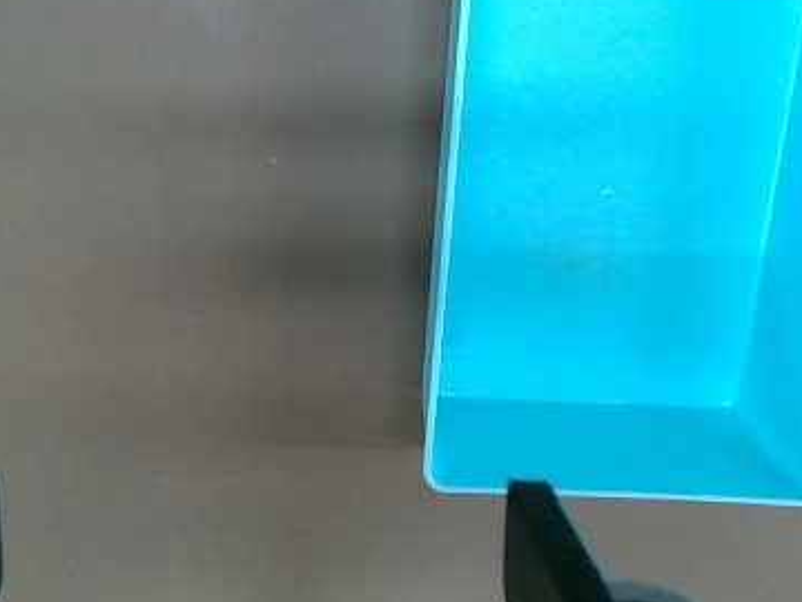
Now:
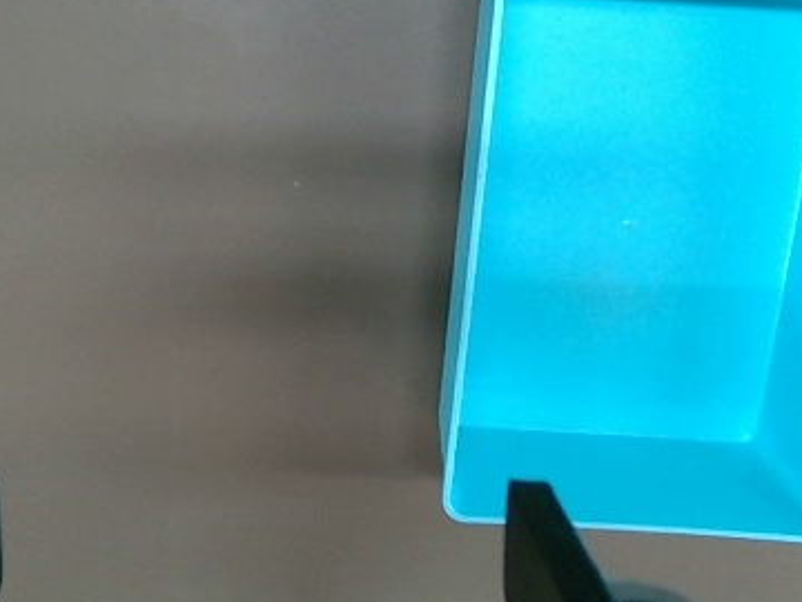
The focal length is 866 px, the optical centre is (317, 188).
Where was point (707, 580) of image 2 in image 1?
[690, 542]
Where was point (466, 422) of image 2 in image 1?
[446, 392]
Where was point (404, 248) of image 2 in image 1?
[384, 222]
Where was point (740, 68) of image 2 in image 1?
[717, 34]
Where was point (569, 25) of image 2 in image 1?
out of view
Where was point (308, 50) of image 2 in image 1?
[282, 26]
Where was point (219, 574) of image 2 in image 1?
[210, 545]
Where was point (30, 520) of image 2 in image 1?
[22, 497]
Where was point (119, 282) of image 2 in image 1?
[101, 262]
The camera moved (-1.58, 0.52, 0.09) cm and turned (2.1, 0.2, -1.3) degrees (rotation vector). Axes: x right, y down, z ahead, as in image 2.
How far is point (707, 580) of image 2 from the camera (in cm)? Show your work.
Match in image 1: (690, 542)
Lens distortion: small
Corrected for the turn = (690, 542) rotated by (-2.1, -0.2, 1.3) degrees = (684, 588)
Disparity in x = 684 − 707 = -23 px
Pixels from centre = 684 − 317 = 367 px
Depth = (focal length × move right − pixels from centre × move ahead) / disparity = (866 × (-1.58) − 367 × 0.09) / (-23) = (-1368.28 − 33.03) / (-23) = -1401.31 / (-23) = 60.9 cm
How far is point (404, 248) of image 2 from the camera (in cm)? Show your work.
Match in image 1: (384, 222)
Lens distortion: small
Corrected for the turn = (384, 222) rotated by (-2.1, -0.2, 1.3) degrees = (380, 255)
Disparity in x = 380 − 404 = -24 px
Pixels from centre = 380 − 317 = 63 px
Depth = (focal length × move right − pixels from centre × move ahead) / disparity = (866 × (-1.58) − 63 × 0.09) / (-24) = (-1368.28 − 5.67) / (-24) = -1373.95 / (-24) = 57.2 cm
